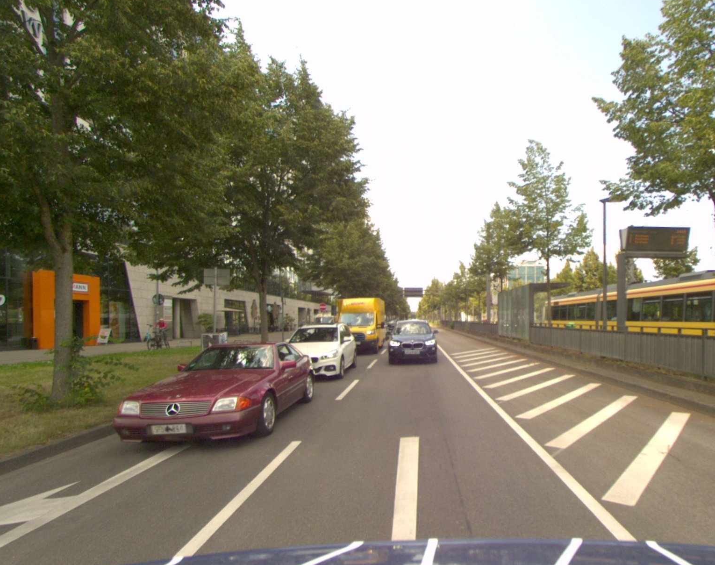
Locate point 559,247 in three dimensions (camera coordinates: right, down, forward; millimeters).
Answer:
(8132, -1420, 16056)

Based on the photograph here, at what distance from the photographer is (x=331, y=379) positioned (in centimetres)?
1160

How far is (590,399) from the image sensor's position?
7.68 meters

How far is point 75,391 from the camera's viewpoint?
8.44 metres

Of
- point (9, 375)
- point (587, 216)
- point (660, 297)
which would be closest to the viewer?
point (9, 375)

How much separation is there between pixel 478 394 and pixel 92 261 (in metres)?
9.16

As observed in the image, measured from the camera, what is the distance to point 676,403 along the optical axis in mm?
6304

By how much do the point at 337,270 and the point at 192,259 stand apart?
19630mm

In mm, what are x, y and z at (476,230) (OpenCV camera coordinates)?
(7867, -3335, 26884)

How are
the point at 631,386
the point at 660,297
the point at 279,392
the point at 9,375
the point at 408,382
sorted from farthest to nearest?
the point at 660,297, the point at 9,375, the point at 408,382, the point at 631,386, the point at 279,392

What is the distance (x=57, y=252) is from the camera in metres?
8.23

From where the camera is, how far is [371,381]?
1218 centimetres

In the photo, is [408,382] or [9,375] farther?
[9,375]

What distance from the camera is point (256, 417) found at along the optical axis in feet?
19.2

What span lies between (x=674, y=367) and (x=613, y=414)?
7.18ft

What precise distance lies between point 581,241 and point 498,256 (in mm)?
8797

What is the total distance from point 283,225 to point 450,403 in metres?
9.37

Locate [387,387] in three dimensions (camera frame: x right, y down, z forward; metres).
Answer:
(0.85, 2.70, 10.74)

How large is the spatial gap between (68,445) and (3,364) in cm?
1403

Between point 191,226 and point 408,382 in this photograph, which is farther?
point 408,382

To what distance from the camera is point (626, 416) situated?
6.12 metres

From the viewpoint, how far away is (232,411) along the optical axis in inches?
219

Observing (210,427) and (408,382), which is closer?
(210,427)
